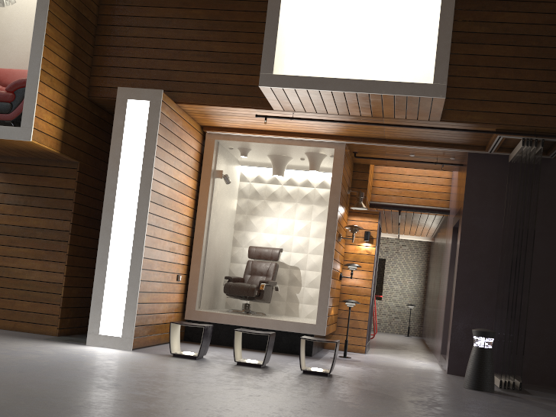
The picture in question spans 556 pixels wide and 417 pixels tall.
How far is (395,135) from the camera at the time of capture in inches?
352

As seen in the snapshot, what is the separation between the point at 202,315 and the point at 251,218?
233cm

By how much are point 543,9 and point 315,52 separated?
288 cm

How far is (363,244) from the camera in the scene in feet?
35.9

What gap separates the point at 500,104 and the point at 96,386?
5494 mm

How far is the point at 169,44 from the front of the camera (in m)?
8.74

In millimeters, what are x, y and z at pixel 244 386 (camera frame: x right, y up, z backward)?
(-299, -1596, -5999)

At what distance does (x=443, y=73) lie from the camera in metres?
7.14

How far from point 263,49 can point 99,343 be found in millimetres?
3843

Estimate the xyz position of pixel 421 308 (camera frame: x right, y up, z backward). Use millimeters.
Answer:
(3933, -2741, -18240)

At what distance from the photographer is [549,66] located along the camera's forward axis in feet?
25.9

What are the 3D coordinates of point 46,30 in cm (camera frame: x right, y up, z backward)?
(-258, 197, -777)

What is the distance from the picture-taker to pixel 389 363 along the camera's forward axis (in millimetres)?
9620

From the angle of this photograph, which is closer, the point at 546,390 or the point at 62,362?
the point at 62,362

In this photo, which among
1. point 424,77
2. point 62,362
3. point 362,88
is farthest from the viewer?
point 424,77

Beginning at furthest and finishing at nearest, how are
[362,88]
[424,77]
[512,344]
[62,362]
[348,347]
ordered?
[348,347] > [424,77] > [512,344] > [362,88] > [62,362]

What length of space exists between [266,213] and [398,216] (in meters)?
3.05

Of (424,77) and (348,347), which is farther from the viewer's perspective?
(348,347)

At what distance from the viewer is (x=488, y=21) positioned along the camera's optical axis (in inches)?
318

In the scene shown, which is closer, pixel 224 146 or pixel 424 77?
pixel 424 77

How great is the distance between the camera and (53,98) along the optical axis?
8009 mm

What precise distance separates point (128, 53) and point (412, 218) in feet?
21.6

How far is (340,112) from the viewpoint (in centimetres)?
815
